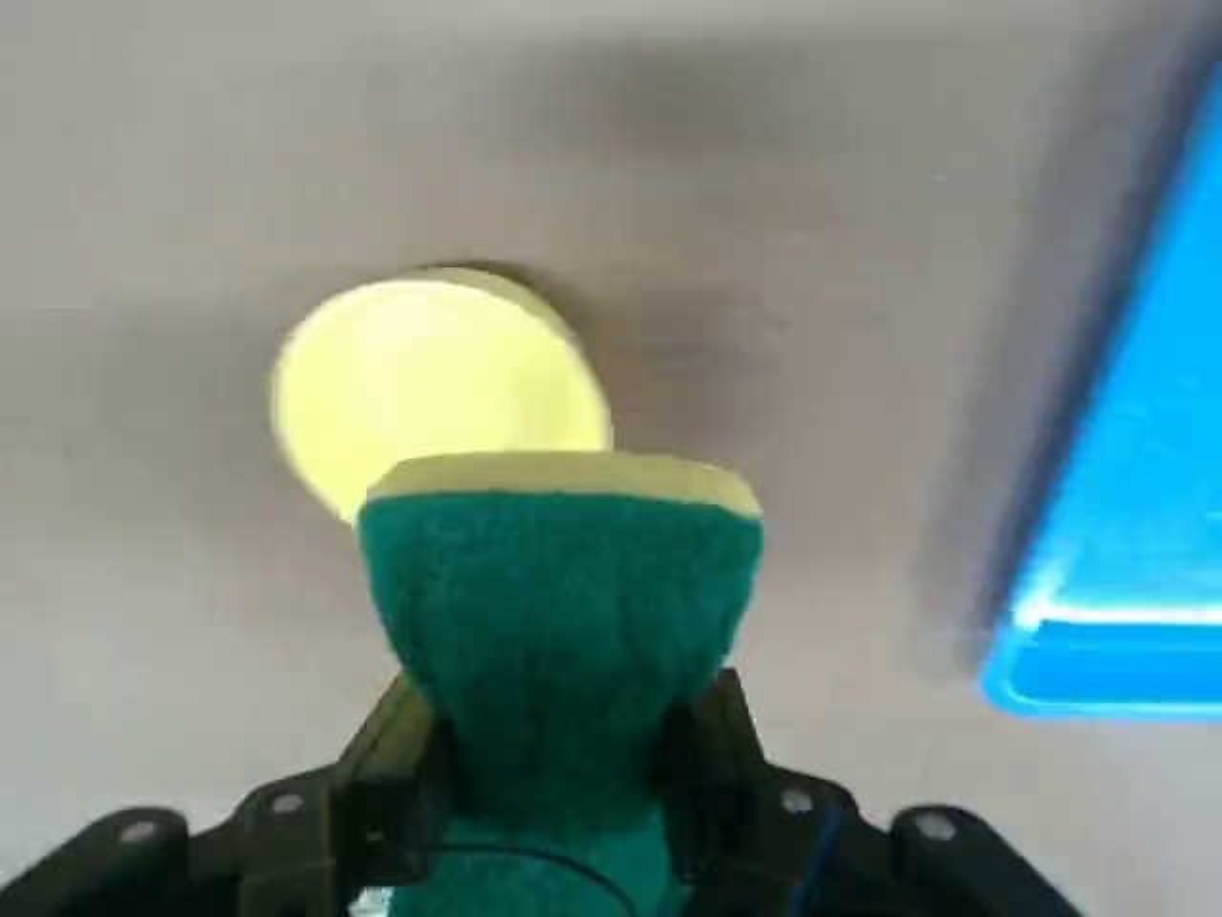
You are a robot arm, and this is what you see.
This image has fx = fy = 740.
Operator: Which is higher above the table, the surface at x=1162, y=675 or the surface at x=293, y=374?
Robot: The surface at x=293, y=374
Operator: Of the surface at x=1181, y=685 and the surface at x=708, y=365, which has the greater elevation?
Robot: The surface at x=1181, y=685
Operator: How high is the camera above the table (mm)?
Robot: 267 millimetres
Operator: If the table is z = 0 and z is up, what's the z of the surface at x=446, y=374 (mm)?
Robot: 15 millimetres
